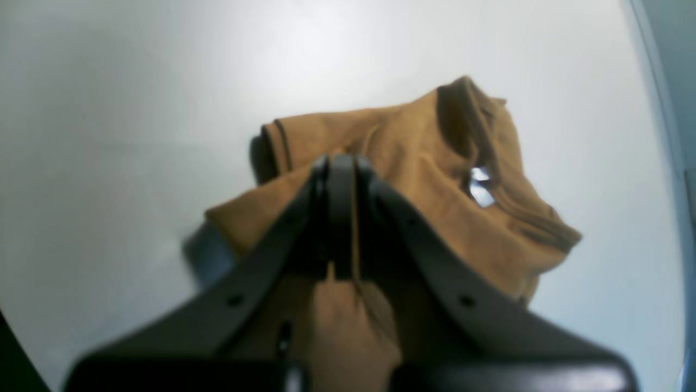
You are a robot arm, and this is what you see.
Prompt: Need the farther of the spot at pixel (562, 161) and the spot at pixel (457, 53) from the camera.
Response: the spot at pixel (562, 161)

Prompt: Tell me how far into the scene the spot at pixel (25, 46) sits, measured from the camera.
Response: 5 inches

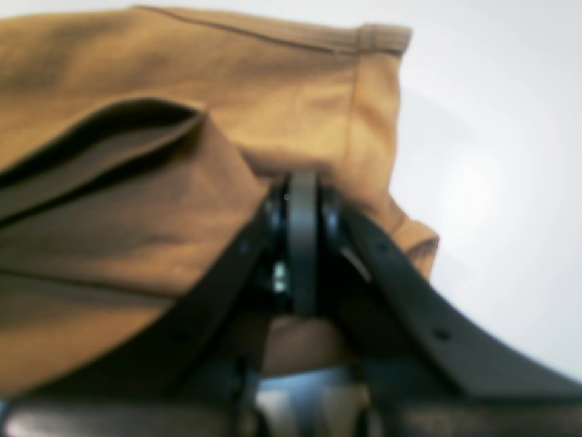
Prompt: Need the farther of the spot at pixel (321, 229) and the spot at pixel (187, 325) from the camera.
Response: the spot at pixel (321, 229)

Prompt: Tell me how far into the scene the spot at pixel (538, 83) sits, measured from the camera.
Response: 7 inches

